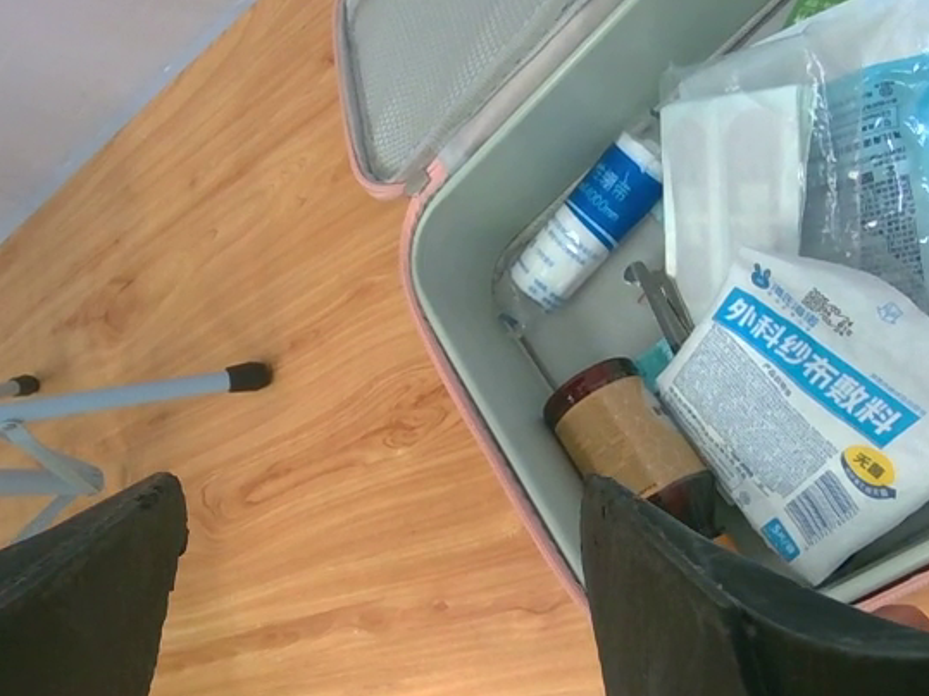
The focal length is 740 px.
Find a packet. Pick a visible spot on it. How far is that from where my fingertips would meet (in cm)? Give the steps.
Where the fingertips would meet: pixel (373, 492), depth ≈ 14.9 cm
Packet: pixel (833, 405), depth ≈ 23.8 cm
Forward = object depth - fingertip depth = 23.8 - 14.9 = 8.9 cm
Right of the fingertips ≈ 14.5 cm
Down from the fingertips ≈ -1.7 cm
Distance = sqrt(forward^2 + right^2 + down^2) = sqrt(8.9^2 + 14.5^2 + (-1.7)^2) = 17.1 cm
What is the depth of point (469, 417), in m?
0.299
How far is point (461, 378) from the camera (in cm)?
31.1
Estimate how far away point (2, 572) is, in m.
0.093
